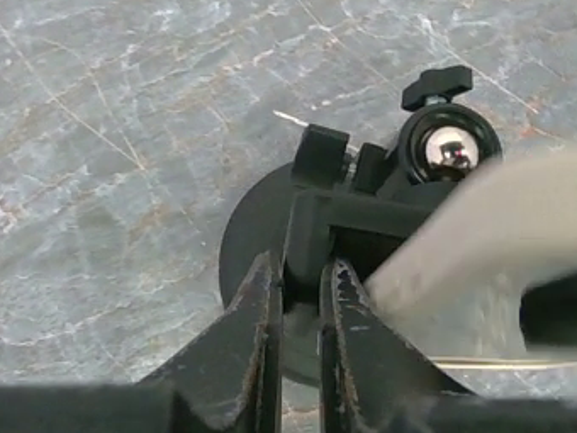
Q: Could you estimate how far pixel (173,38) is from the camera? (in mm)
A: About 360 mm.
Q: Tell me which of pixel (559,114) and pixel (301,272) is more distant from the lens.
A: Pixel (559,114) is the farther one.
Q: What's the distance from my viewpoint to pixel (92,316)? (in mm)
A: Pixel (92,316) sits about 322 mm away.
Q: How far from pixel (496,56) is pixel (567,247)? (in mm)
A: About 325 mm.
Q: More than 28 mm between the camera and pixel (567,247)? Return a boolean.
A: true
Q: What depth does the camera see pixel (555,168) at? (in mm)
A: I'd say 68 mm.
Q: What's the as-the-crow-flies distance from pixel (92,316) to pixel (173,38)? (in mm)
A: About 153 mm, straight-line.
